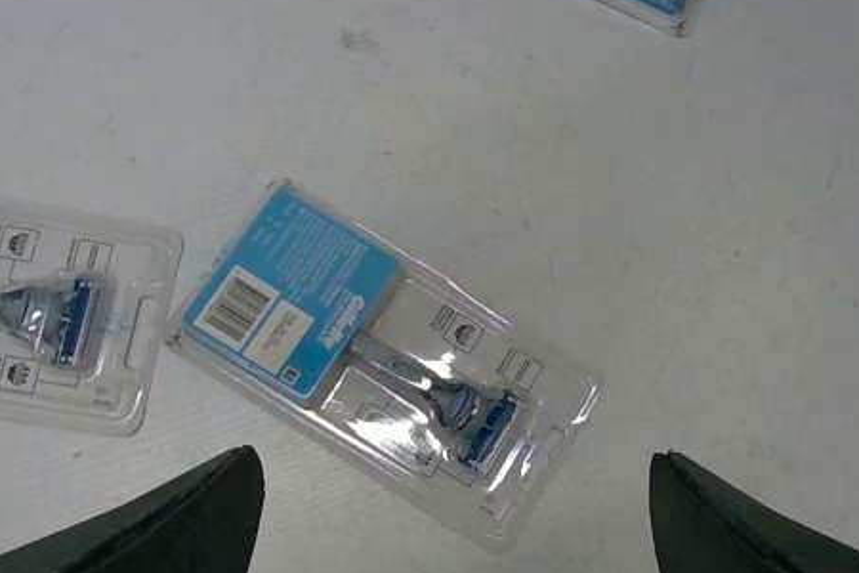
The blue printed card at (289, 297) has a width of 68 millimetres.
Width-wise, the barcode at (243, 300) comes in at 24 millimetres.
